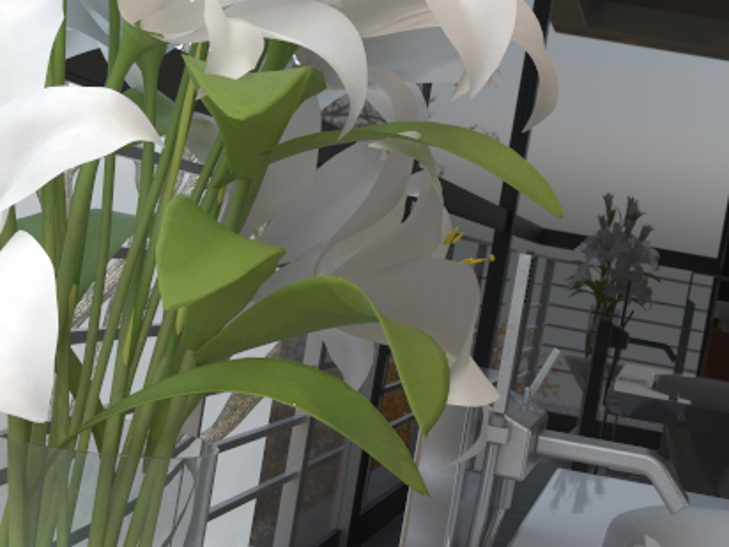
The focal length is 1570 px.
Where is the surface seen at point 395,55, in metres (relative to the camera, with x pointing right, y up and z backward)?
(0.02, 0.12, -0.92)

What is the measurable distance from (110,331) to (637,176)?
3319mm

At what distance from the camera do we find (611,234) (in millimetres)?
4053

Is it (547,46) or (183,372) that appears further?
(547,46)

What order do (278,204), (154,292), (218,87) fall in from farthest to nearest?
(278,204)
(154,292)
(218,87)

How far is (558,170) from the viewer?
13.4 ft

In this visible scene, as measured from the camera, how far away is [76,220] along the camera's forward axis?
78 centimetres

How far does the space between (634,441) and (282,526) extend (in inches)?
82.3

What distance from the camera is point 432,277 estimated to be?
31.8 inches

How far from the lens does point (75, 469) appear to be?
79 cm

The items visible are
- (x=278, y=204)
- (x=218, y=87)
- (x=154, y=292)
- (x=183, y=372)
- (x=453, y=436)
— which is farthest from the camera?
(x=453, y=436)

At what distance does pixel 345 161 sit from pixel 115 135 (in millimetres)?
279

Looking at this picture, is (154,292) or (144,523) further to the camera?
(154,292)

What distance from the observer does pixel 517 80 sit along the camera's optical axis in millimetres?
4106

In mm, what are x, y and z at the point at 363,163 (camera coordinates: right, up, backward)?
(0, 63, -919)

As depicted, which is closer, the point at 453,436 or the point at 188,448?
the point at 188,448

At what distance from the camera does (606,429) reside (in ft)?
13.3

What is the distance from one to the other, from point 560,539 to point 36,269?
61.7 inches

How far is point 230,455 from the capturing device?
3.77m

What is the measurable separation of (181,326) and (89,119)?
0.72ft

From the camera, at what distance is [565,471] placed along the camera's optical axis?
2867 millimetres

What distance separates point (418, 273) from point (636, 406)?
3310mm

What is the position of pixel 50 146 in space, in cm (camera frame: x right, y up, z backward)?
(-13, 5, -66)
